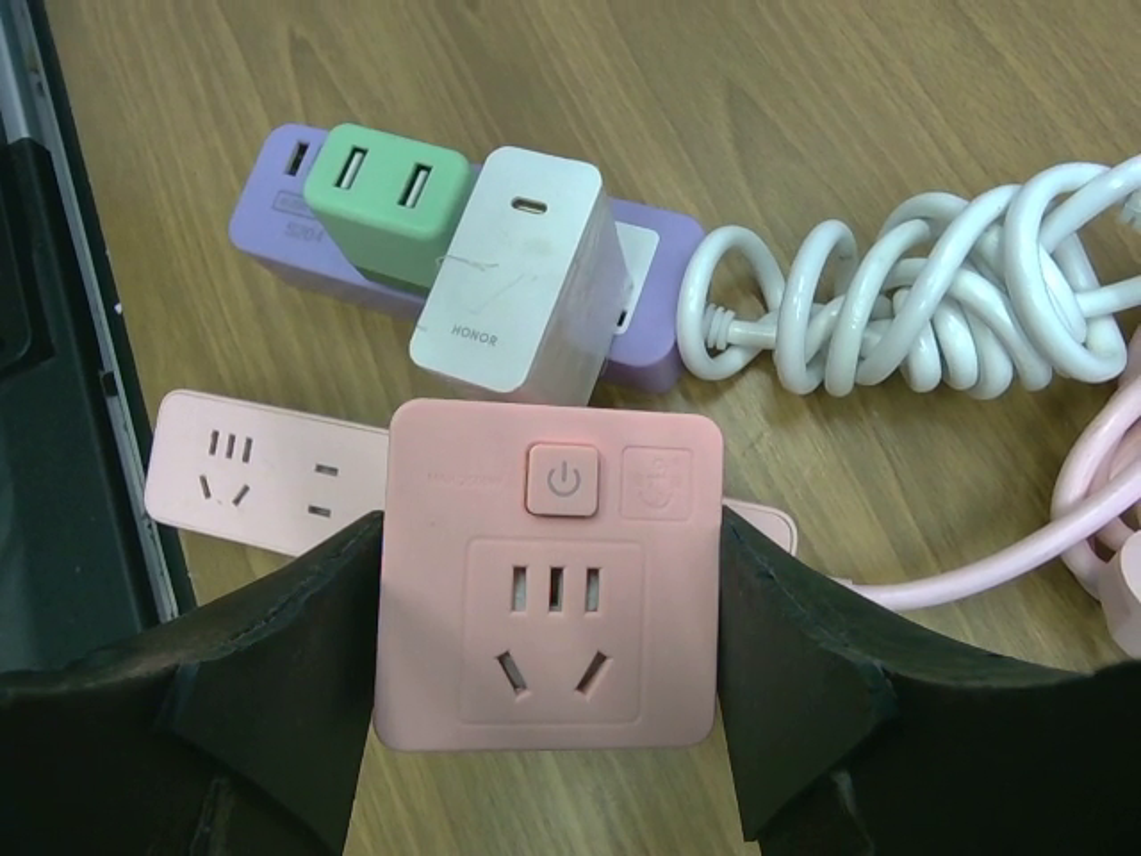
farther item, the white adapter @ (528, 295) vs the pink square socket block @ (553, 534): the white adapter
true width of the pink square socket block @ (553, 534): 57 millimeters
